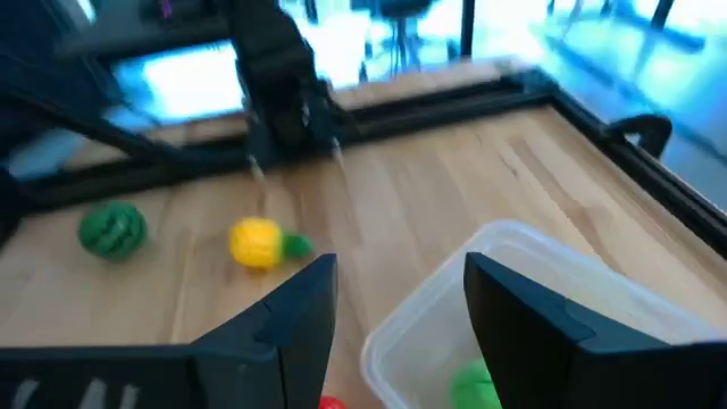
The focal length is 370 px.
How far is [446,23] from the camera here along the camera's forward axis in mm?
2825

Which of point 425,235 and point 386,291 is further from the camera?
point 425,235

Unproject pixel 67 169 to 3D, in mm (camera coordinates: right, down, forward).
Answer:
(-419, -48, 506)

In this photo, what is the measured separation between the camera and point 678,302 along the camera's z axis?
0.991 feet

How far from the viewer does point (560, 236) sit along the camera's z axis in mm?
362

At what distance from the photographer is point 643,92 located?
211.9 centimetres

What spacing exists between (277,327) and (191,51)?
2.855 feet

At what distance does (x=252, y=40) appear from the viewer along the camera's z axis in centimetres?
39.5

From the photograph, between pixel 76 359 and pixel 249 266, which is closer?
pixel 76 359

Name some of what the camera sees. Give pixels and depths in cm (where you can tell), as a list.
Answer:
- yellow lemon [259, 243]: 34.6 cm
- clear tupperware [535, 243]
- green melon [113, 228]: 36.3 cm

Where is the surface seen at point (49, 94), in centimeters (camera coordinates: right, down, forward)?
(-33.8, -11.6, 38.5)

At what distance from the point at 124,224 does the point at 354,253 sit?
9.26 inches

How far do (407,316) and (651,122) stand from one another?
0.380m

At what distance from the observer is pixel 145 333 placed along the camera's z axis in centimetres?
33.1

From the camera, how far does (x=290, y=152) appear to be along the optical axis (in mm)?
477

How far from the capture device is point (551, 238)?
0.360m

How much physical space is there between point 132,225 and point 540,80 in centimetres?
57.5

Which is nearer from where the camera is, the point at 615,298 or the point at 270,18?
the point at 615,298
